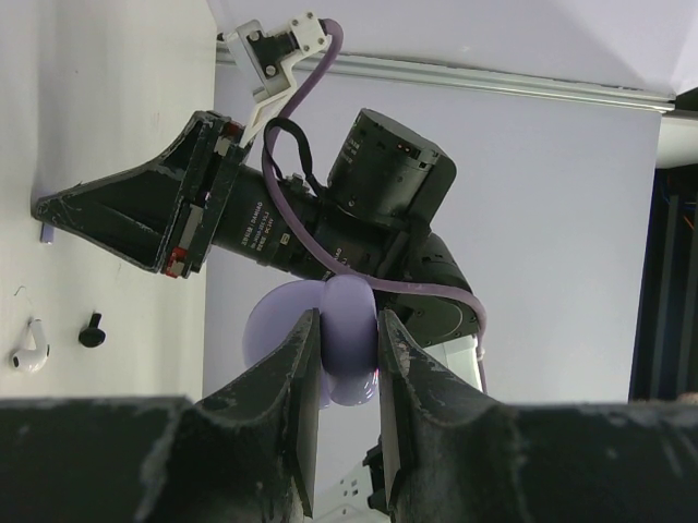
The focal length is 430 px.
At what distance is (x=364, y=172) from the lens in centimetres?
25.6

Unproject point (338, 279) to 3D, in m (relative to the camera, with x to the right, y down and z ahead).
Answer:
(-0.006, 0.007, 0.152)

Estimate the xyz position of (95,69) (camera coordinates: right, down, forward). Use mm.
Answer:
(-197, -145, 318)

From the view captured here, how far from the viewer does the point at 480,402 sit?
0.239 ft

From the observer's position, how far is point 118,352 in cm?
38.8

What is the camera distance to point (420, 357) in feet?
0.326

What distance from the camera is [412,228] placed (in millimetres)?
280

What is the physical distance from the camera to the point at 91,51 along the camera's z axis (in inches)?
12.24

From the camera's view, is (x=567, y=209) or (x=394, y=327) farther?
(x=567, y=209)

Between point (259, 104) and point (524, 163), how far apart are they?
29.27 inches

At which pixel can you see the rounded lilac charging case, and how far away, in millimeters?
(278, 328), 155 millimeters

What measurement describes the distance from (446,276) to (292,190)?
0.386 feet

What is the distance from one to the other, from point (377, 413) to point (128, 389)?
0.553 metres

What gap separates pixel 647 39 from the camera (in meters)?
0.683

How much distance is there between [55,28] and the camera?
0.869 ft

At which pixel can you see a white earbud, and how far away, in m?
[32, 357], 0.249 m

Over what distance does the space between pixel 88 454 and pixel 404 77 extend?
866mm

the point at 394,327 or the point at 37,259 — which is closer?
the point at 394,327

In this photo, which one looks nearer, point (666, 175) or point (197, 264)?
point (197, 264)
